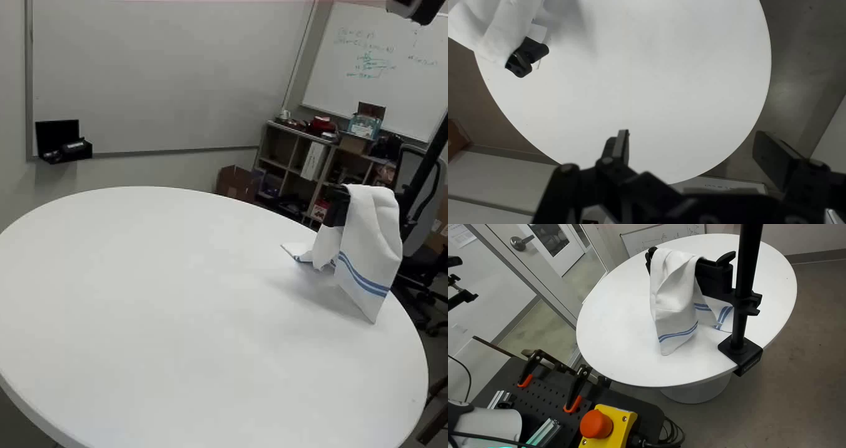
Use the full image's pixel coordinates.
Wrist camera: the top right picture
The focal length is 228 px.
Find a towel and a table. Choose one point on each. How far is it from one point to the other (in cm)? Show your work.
Towel: at (494, 31), depth ≈ 40.8 cm
Table: at (647, 78), depth ≈ 65.9 cm
Offset in the image plane ≈ 27.6 cm
Depth offset = 65.9 - 40.8 = 25.1 cm
Straight-line distance = sqrt(offset in the image plane^2 + depth offset^2) = sqrt(27.6^2 + 25.1^2) = 37.3 cm
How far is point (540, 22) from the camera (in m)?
0.64
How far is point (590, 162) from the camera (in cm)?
92.0
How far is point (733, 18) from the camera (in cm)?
53.0
